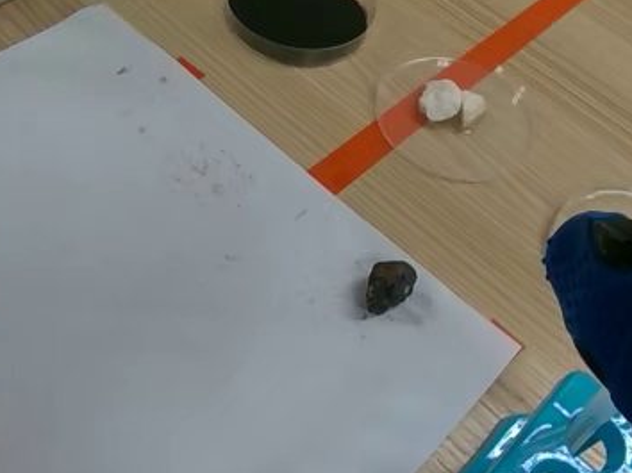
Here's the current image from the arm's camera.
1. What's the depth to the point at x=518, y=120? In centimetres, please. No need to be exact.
39
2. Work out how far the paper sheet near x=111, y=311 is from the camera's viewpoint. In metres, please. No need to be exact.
0.30
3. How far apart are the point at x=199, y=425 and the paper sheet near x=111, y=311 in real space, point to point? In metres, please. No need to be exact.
0.06
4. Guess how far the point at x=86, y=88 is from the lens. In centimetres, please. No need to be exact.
36
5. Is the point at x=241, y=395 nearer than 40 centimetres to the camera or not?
Yes.
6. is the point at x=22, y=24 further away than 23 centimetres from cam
Yes.
